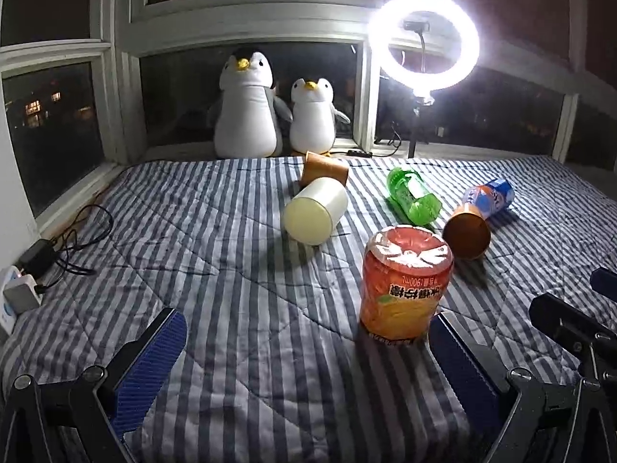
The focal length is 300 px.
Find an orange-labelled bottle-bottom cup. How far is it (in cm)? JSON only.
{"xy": [409, 263], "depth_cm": 23.7}
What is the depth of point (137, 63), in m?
0.66
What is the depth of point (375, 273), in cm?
24.7
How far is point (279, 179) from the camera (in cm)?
61.4
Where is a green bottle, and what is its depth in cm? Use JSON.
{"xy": [417, 202], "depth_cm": 44.9}
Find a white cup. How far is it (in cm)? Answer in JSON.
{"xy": [313, 213], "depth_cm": 39.7}
